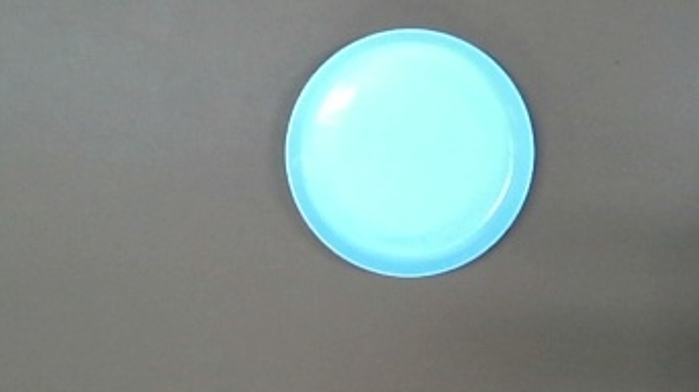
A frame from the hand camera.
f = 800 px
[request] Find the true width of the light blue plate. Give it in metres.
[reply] around 0.186m
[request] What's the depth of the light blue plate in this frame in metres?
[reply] around 0.602m
